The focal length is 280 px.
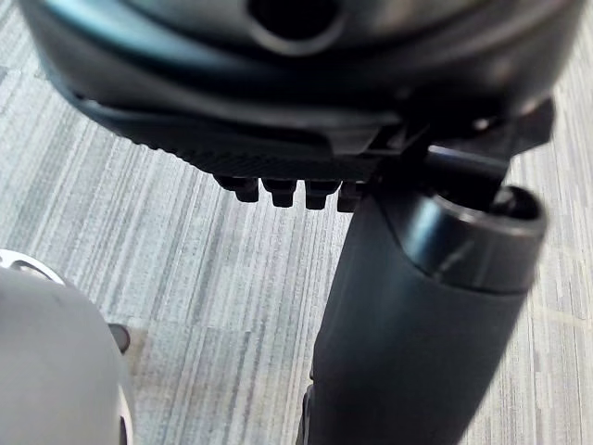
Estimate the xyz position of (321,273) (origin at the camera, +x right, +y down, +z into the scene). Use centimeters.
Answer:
(3.4, 8.8, 62.0)

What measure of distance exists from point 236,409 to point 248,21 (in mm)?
590

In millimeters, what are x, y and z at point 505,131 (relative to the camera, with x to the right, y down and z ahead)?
(35, -18, 48)

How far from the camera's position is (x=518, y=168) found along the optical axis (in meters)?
1.036

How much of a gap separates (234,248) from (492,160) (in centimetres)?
53.8

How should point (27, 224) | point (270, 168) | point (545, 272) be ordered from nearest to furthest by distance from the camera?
1. point (270, 168)
2. point (27, 224)
3. point (545, 272)

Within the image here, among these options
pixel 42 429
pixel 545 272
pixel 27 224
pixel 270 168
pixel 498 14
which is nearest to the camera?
pixel 498 14

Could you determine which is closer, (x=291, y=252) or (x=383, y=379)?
(x=383, y=379)

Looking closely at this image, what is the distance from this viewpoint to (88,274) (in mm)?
453

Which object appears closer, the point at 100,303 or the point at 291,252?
the point at 100,303

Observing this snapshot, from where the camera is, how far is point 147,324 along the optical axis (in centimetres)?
47.2

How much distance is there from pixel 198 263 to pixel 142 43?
1.717ft

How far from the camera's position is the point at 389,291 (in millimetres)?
51

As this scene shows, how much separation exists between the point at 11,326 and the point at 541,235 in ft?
0.664

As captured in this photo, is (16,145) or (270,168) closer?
(270,168)

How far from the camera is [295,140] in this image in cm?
5.3

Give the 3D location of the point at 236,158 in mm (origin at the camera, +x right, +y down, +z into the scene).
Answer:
(-16, -18, 63)

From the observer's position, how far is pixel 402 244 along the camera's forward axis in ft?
0.162

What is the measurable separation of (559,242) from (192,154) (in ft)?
4.628

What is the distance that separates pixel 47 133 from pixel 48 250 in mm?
201

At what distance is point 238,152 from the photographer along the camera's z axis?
6.0 cm

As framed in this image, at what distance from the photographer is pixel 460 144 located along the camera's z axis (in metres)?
0.048

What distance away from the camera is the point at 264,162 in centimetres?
6.5
